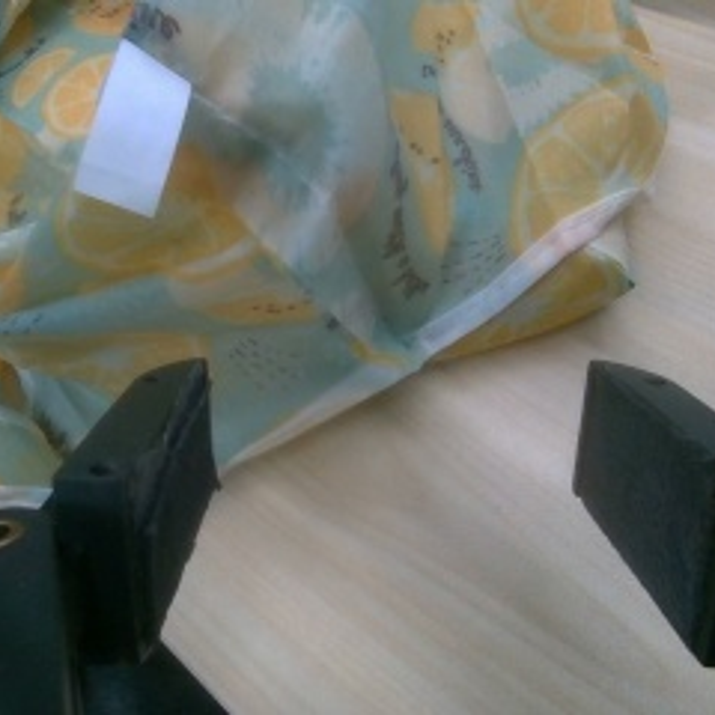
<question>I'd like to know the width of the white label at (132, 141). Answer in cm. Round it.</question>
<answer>approx. 1 centimeter</answer>
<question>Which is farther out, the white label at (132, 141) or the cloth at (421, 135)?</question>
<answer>the cloth</answer>
